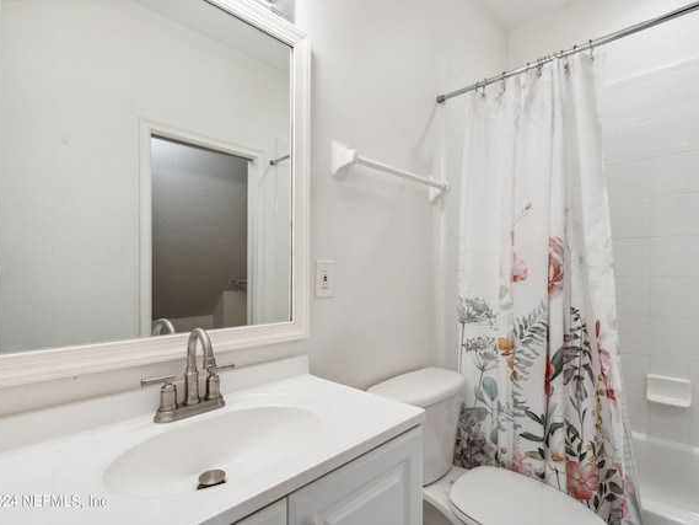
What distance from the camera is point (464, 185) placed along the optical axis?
1.55 m

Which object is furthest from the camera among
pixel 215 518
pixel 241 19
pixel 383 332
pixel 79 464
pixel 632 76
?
pixel 632 76

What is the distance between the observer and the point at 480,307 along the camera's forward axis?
58.6 inches

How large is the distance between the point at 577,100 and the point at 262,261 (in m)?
1.20

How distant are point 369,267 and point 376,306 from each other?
157 mm

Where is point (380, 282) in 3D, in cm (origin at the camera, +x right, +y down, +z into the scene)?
(12, 8, 145)

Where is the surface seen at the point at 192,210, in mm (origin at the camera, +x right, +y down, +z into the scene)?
(-417, -137, 1017)

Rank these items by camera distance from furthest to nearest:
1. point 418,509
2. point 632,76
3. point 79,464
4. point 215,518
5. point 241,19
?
point 632,76 → point 241,19 → point 418,509 → point 79,464 → point 215,518

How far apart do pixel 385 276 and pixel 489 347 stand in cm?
50

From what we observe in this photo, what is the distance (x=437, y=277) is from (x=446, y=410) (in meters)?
0.60

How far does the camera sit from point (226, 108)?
1.08 meters

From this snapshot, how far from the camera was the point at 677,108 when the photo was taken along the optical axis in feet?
5.34

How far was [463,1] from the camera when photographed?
73.1 inches

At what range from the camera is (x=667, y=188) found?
1647 mm

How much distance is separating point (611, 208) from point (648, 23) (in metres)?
0.90

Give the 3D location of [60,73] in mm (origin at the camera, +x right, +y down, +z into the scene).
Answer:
(-607, -399, 817)

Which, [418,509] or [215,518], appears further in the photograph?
[418,509]

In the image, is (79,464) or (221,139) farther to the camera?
(221,139)

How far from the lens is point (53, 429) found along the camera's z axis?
76 centimetres

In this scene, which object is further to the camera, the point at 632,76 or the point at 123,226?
the point at 632,76

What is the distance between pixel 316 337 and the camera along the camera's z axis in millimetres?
1237

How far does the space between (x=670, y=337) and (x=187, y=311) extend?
6.57 ft

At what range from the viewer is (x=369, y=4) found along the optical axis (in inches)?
55.5
